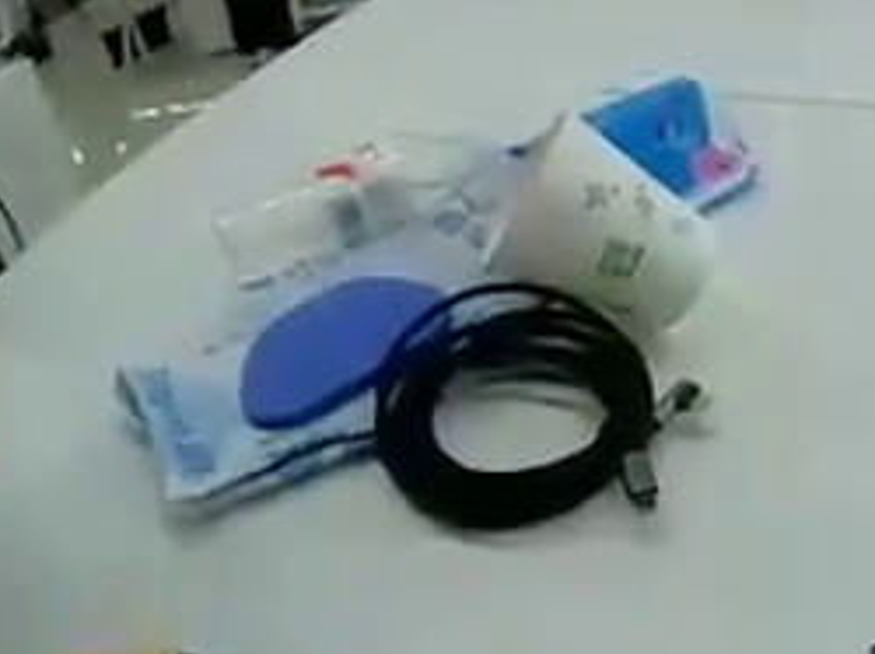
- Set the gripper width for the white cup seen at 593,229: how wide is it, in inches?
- about 2.2 inches
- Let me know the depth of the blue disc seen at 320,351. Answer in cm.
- about 33.8 centimetres
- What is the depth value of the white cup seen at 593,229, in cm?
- about 28.4 centimetres
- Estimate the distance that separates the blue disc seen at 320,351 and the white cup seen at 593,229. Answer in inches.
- about 5.6 inches
